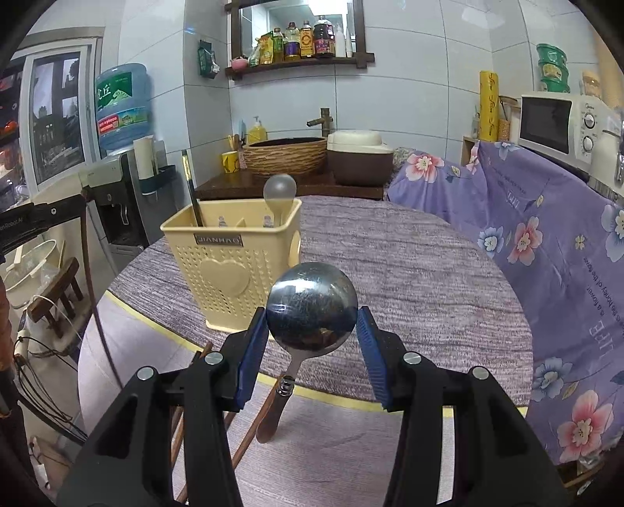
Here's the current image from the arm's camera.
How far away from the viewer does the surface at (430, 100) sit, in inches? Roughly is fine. 37 in.
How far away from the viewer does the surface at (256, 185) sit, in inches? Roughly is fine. 35 in.
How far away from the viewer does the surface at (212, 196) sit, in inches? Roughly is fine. 36 in.
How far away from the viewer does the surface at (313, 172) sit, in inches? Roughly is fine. 36 in.
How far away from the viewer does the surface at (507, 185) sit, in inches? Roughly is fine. 25 in.
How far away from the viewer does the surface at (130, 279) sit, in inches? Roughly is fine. 15 in.
